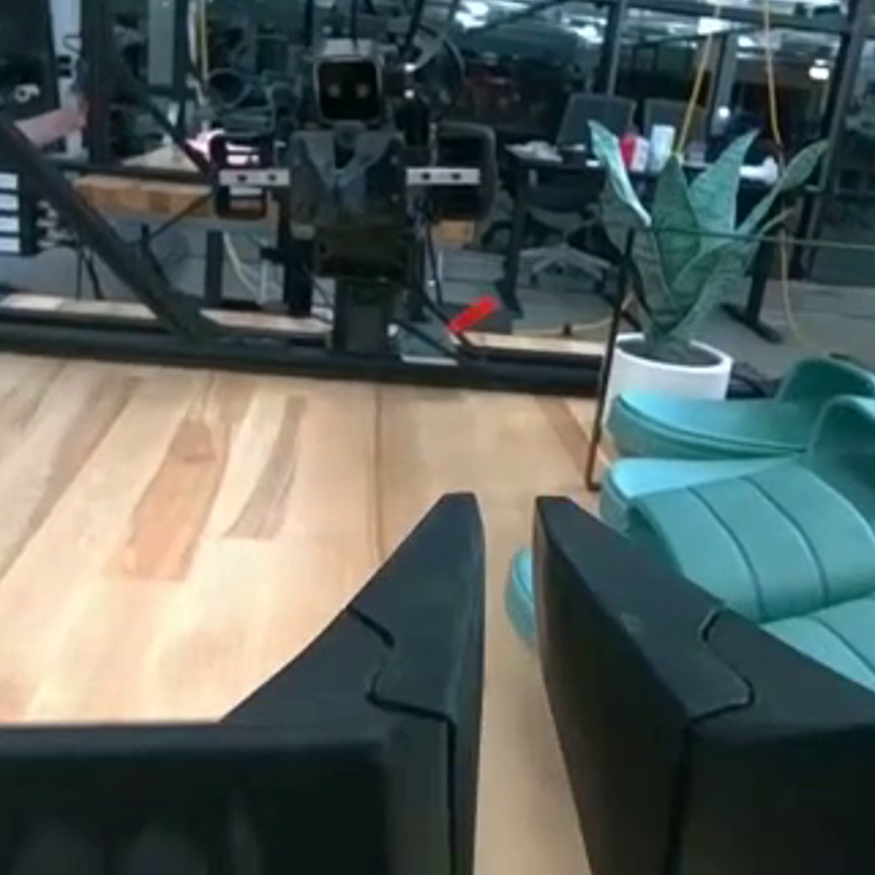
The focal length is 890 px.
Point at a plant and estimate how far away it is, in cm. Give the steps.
Pixel: (693, 238)
Edge pixels: (693, 364), (706, 166)
Span in pixels = √((706 − 693)² + (364 − 166)²) = 198 px
Actual span ≈ 14.7 cm
Depth = focal length × actual span ÷ span in pixels = 890 × 14.7 ÷ 198 = 66.1 cm
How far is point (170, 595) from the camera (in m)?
0.433
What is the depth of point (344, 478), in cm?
57.9
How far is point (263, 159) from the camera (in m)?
0.603
